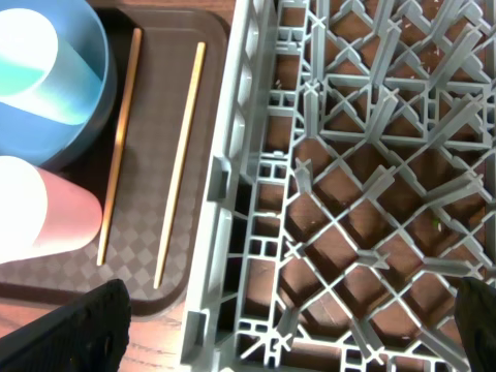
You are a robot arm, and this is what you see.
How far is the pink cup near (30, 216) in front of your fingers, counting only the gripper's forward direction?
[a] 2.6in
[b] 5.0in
[b] 5.0in
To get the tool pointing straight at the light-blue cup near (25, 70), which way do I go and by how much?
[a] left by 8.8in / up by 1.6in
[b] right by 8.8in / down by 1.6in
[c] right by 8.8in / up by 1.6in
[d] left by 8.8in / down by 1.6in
[a] left by 8.8in / up by 1.6in
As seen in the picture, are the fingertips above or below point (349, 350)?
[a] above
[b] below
[a] above
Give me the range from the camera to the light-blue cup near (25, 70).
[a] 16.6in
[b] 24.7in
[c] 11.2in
[c] 11.2in
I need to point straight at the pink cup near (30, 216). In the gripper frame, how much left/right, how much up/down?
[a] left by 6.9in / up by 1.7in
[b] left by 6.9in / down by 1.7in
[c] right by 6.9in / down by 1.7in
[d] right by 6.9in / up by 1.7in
[b] left by 6.9in / down by 1.7in
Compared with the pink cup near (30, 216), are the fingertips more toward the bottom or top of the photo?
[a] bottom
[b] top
[a] bottom
